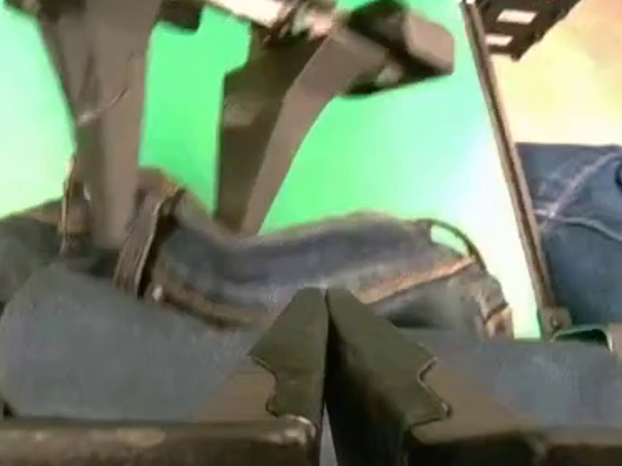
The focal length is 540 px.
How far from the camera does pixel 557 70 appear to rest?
5.652 ft

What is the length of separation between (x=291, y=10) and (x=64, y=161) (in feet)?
0.72

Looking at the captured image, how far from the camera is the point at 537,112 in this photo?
163.8cm

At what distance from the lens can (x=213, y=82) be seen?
0.37 metres

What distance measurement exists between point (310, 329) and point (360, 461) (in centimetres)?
2.0

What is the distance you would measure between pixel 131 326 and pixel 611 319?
1.084 feet

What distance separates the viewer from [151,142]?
1.132 ft

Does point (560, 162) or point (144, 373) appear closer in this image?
point (144, 373)

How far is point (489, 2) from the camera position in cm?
62.4

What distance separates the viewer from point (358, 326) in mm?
87

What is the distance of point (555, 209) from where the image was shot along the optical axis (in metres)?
0.42

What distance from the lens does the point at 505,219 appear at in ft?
1.35

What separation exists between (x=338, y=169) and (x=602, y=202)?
0.651 ft

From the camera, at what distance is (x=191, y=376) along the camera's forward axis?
15.4cm

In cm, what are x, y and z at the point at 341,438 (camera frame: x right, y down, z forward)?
(0.5, 3.2, 8.7)

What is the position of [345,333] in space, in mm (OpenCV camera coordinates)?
(5, 15, 85)

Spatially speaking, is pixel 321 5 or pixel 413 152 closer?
pixel 321 5

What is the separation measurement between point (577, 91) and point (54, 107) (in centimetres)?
173.1

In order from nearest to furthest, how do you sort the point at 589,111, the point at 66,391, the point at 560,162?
the point at 66,391
the point at 560,162
the point at 589,111

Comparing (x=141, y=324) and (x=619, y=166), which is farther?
(x=619, y=166)

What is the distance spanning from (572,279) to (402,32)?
290 millimetres

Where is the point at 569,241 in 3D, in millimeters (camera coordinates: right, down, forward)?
(183, 6, 407)

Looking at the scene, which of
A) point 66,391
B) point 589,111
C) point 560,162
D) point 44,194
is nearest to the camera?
point 66,391
